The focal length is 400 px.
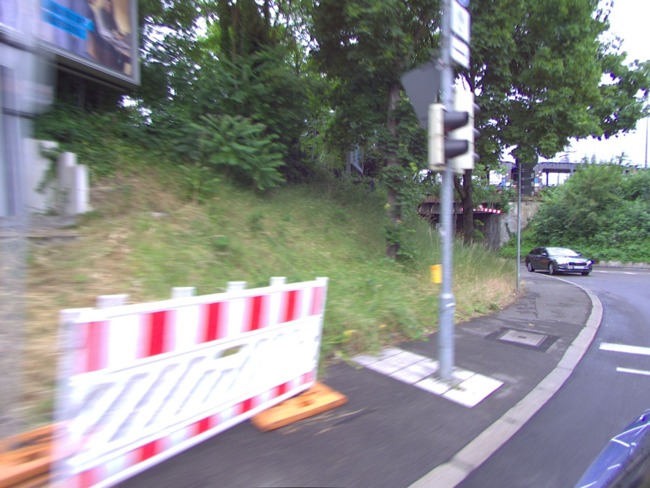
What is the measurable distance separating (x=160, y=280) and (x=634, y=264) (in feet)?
103

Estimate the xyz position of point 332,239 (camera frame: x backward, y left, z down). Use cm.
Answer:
(-891, -14, -9)

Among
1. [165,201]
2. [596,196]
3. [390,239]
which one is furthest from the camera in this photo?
[596,196]

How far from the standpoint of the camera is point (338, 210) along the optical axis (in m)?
10.6

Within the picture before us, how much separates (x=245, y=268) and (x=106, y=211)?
2.54 m

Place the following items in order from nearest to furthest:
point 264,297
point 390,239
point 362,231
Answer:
1. point 264,297
2. point 390,239
3. point 362,231

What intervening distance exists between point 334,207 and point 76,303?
7317 millimetres

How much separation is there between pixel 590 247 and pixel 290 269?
30758 millimetres

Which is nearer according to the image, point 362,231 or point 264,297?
point 264,297

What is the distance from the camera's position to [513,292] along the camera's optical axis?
11410 mm

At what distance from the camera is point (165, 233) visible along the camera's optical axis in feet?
20.1

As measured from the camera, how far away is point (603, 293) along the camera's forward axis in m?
13.1

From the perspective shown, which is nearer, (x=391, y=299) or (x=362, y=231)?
(x=391, y=299)

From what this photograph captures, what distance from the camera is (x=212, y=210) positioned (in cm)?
757

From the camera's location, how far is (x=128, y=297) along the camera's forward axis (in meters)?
4.69

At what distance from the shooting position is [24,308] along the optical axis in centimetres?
386

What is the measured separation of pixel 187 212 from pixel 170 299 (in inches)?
128

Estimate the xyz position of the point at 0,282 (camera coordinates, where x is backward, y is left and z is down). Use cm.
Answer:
(-428, 361, 42)

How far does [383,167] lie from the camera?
905 cm

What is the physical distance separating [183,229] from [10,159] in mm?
2639

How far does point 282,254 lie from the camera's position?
7368 millimetres

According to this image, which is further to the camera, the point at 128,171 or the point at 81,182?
the point at 128,171

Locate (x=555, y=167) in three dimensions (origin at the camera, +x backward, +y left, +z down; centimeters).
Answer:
(-4331, -2388, -768)
